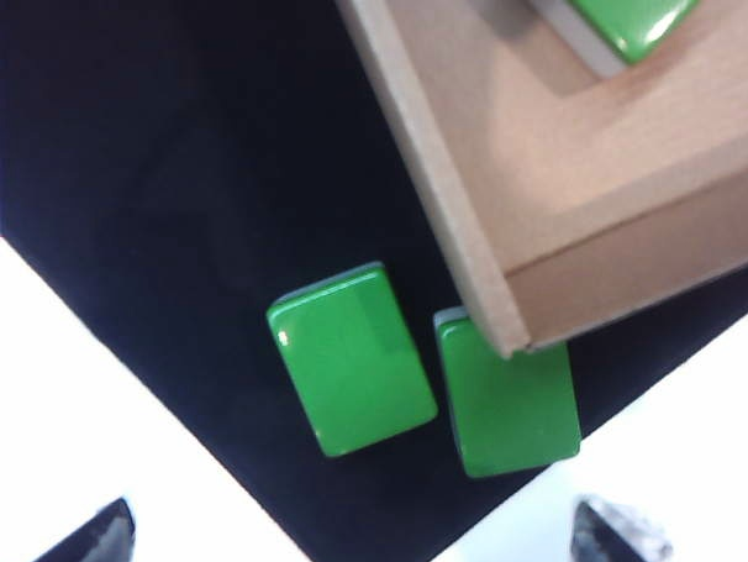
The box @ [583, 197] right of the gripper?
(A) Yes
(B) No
A
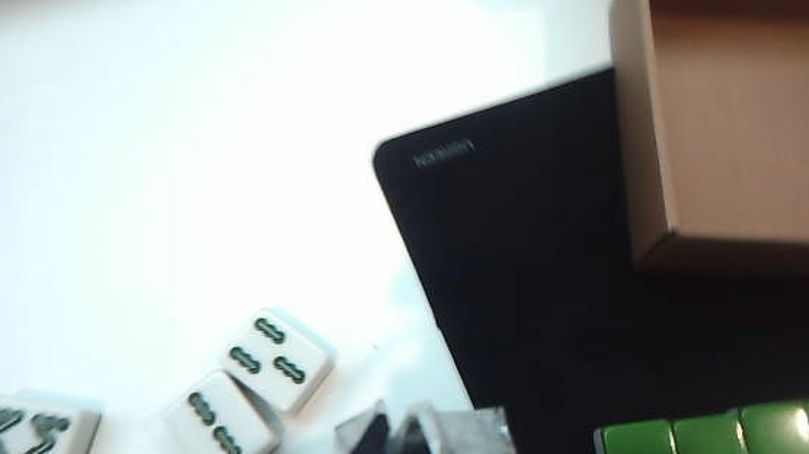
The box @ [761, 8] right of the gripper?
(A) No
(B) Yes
B
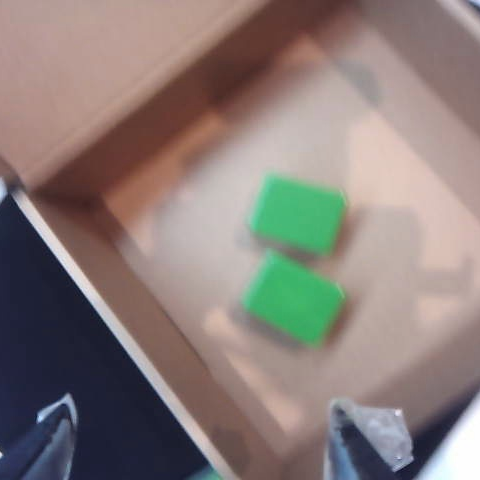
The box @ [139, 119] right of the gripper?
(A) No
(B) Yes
A
